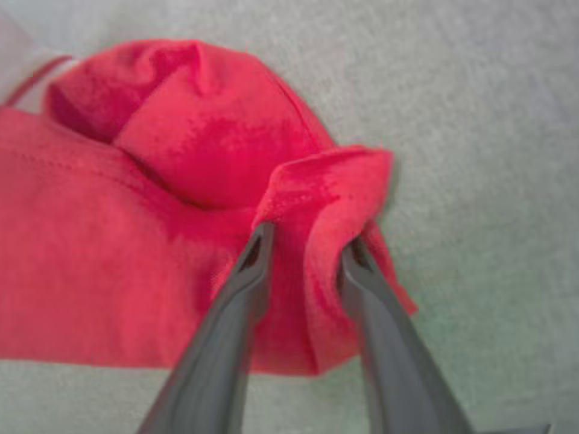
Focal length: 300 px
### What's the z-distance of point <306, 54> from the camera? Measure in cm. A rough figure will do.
around 12 cm

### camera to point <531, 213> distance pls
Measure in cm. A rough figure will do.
around 9 cm

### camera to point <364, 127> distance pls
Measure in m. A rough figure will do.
around 0.11 m

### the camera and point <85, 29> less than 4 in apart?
no

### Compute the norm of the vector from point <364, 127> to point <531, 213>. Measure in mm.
around 63 mm

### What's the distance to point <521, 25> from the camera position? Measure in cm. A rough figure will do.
around 9 cm

